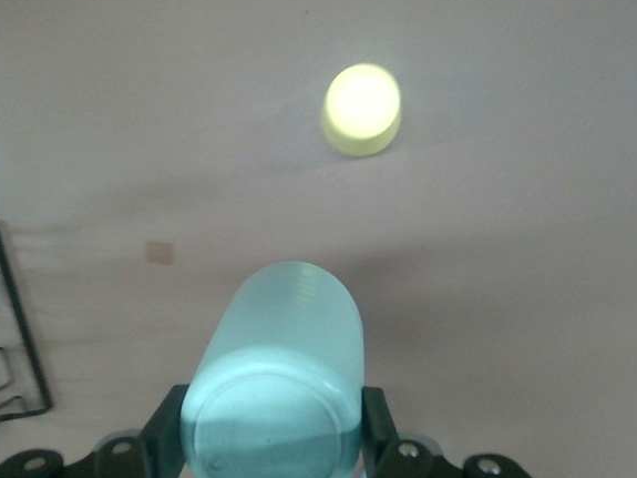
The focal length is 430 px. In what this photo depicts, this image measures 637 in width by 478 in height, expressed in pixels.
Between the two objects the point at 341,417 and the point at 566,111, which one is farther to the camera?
the point at 566,111

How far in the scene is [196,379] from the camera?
13.0 centimetres

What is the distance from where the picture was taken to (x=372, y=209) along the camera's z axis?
1.402ft

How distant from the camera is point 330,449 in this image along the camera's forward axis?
12.5cm

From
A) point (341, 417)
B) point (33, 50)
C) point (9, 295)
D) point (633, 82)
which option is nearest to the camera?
point (341, 417)

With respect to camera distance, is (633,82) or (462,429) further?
(462,429)

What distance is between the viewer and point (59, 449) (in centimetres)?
49.5

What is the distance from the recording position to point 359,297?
17.35 inches

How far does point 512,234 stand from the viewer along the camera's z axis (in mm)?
420

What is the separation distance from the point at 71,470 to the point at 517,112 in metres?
0.427

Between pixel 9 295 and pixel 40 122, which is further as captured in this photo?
pixel 9 295

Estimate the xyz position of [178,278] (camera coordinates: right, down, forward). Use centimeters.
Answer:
(-14.9, 4.3, 45.3)

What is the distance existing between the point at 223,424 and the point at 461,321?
0.357m

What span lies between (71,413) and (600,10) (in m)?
0.682

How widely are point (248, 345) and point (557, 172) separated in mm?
385

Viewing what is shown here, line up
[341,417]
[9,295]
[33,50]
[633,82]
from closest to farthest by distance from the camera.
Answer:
[341,417]
[633,82]
[33,50]
[9,295]

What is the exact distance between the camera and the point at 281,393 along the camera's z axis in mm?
124

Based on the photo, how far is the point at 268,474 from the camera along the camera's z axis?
0.127m

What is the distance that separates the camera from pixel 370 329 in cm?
44.5

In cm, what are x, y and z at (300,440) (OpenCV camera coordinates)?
(-0.5, 6.0, 12.5)

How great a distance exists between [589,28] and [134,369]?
1.859ft

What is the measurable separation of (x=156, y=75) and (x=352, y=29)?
19.7 centimetres

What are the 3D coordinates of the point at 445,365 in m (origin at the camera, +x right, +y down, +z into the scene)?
(0.132, 0.131, 0.443)
